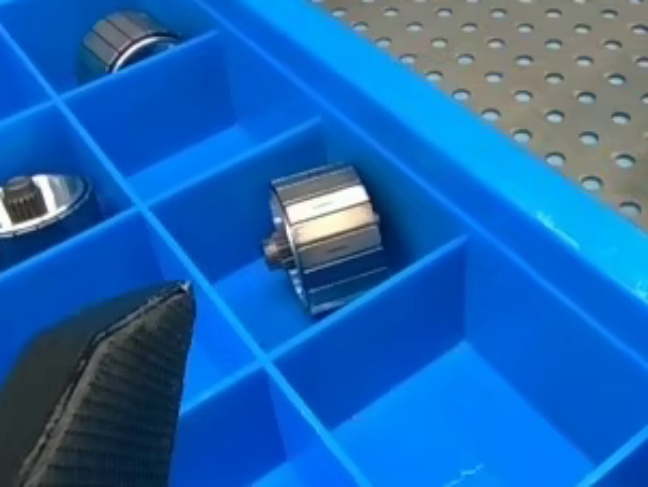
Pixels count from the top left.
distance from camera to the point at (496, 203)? 168 millimetres
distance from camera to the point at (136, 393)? 88 millimetres
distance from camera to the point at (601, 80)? 289 millimetres
